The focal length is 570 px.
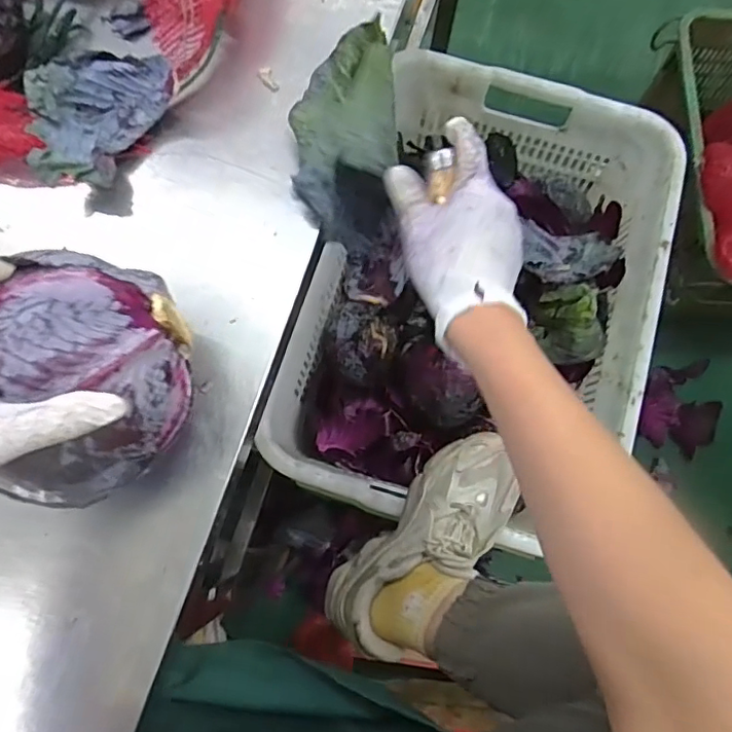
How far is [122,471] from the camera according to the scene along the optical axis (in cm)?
31.8

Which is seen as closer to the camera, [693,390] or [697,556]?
[697,556]

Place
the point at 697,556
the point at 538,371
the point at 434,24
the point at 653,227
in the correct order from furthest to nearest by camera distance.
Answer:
the point at 434,24
the point at 653,227
the point at 538,371
the point at 697,556

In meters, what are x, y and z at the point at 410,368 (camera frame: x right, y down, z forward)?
(0.061, 0.003, 0.780)

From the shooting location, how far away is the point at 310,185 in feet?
1.40

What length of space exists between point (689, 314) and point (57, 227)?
3.351ft

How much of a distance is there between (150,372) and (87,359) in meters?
0.03

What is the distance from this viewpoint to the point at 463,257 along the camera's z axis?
0.32 meters

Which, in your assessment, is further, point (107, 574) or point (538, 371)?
point (107, 574)

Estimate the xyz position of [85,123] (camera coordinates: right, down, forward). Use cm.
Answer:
(-20.8, -18.0, 42.6)

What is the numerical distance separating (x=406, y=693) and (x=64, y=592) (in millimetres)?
350

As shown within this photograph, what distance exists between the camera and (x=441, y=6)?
94.3cm

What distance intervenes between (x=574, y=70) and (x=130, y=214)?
1.06m

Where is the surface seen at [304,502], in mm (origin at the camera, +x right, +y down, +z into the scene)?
(-114, 255, 1073)

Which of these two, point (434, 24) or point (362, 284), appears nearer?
point (362, 284)

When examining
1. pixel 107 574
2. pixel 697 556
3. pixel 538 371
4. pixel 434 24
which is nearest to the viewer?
pixel 697 556

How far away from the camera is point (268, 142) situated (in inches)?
17.53

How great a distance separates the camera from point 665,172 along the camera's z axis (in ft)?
2.19

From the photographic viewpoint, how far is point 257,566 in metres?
1.02

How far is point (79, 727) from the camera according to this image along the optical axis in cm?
35.9

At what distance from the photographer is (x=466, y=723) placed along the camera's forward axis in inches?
19.89

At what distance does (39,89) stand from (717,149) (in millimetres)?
848

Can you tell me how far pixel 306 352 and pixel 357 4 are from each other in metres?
0.40
